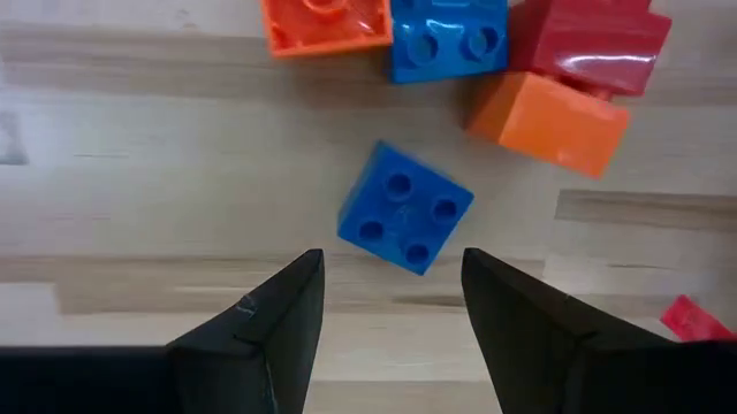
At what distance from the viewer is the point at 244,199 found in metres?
0.133

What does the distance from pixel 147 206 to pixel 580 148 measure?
0.141 m

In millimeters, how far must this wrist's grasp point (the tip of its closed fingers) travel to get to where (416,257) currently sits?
12

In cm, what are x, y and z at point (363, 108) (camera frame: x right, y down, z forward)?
(-0.1, -3.3, 12.5)

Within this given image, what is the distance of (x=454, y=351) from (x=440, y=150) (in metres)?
0.086

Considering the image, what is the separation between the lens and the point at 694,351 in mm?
41

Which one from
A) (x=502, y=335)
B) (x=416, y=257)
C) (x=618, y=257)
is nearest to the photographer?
(x=502, y=335)

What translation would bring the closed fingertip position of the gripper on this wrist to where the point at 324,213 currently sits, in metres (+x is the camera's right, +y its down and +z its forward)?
(-0.026, -0.016, 0.027)

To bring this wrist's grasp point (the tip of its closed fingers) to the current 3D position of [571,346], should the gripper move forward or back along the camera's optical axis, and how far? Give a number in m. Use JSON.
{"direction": "back", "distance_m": 0.049}

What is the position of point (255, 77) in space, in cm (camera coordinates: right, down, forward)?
(-3.6, -4.2, 12.1)

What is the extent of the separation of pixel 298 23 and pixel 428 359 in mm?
136

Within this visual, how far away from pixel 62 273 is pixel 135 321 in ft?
0.103

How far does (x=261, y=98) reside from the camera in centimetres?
12.3

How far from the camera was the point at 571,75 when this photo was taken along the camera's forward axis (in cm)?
9.4

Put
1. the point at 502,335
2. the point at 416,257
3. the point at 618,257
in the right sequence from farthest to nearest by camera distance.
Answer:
1. the point at 618,257
2. the point at 416,257
3. the point at 502,335

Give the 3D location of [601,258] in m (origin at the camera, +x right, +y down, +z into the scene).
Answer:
(0.093, 0.021, 0.147)

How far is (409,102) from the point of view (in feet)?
0.410

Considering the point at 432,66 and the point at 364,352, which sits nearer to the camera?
the point at 432,66

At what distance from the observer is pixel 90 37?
0.115m

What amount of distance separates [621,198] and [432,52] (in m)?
0.095

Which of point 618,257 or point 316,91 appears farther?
point 618,257

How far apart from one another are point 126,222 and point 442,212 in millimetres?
112

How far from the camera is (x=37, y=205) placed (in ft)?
0.428

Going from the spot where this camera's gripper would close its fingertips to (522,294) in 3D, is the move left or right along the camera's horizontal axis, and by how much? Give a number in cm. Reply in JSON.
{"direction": "right", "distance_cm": 2.1}

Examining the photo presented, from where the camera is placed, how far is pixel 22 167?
126 millimetres

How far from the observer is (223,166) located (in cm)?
12.9

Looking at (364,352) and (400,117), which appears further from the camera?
(364,352)
